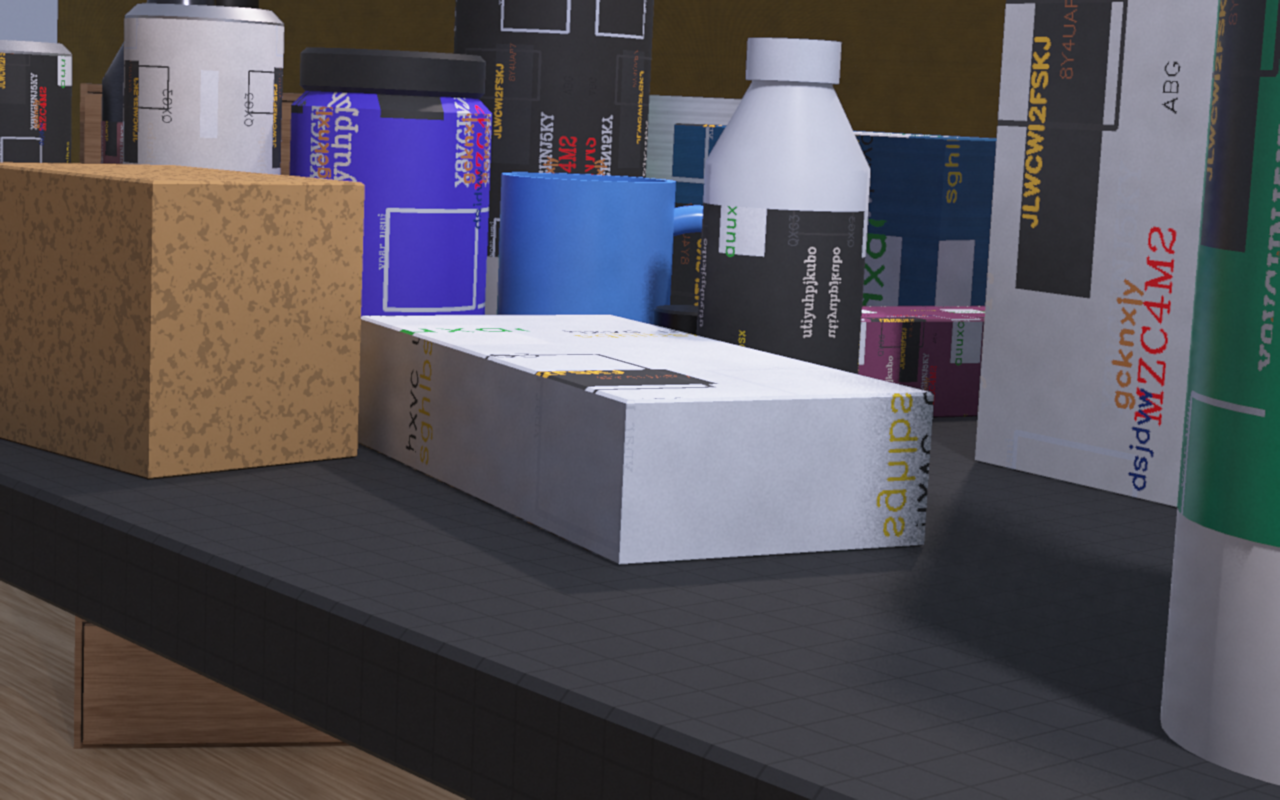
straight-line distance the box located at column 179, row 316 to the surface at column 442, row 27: 4.688 m
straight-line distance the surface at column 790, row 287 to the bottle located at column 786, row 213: 0.023 m
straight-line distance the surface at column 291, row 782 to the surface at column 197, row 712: 0.164 m
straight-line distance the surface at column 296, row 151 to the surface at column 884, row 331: 0.217 m
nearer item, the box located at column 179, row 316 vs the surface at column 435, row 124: the box located at column 179, row 316
